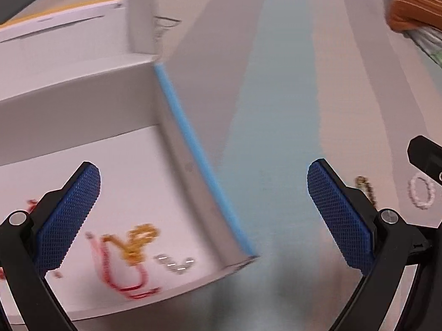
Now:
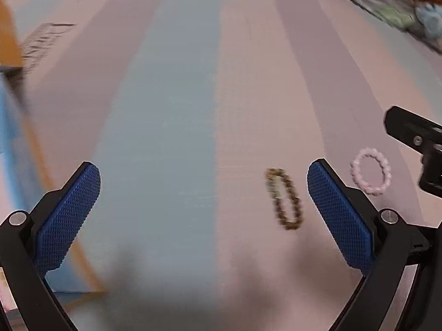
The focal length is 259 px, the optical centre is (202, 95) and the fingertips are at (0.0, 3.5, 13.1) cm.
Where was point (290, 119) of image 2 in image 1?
[371, 140]
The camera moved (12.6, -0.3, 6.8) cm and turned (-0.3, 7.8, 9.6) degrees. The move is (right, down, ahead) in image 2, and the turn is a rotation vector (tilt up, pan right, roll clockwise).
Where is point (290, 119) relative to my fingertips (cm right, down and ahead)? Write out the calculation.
Same point in image 1: (371, 140)
Lens distortion: too large to triangulate
Depth ≈ 34.9 cm
Right of the camera ≈ 12.4 cm
Down from the camera ≈ 3.5 cm
From the fingertips = (right, down, depth) − fingertips = (12.4, 3.5, 34.9) − (0.0, 3.5, 13.1) = (12.4, 0.0, 21.8) cm
Between the fingers? no
